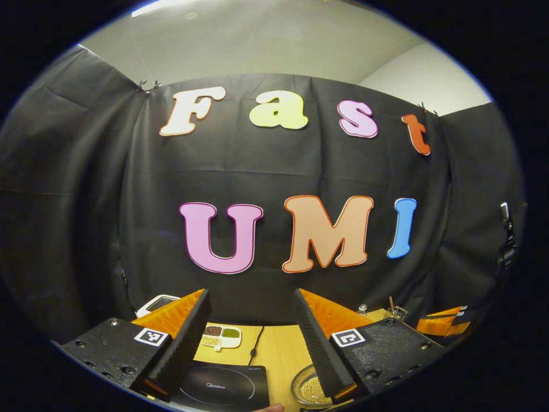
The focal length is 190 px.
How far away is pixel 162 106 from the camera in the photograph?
0.635 m

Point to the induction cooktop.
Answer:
(224, 389)

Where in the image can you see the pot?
(309, 388)

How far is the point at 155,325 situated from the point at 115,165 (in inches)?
32.64

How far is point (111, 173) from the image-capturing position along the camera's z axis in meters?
0.532

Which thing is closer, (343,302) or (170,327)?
(170,327)

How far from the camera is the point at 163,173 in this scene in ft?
1.985

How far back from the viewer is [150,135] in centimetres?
62.0

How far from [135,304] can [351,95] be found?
5.036 feet

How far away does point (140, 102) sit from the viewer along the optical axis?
61.9cm

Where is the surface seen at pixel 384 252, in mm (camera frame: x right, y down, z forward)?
(449, 204, 619)

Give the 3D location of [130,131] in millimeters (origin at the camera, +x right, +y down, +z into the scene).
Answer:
(-673, -418, 602)

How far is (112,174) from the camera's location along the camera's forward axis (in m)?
0.538

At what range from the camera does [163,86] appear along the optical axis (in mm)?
650

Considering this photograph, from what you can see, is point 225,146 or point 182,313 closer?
point 182,313

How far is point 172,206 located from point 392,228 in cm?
84.7

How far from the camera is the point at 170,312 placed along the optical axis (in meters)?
0.086

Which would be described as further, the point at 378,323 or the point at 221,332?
the point at 221,332

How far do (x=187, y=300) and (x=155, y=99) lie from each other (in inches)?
41.14
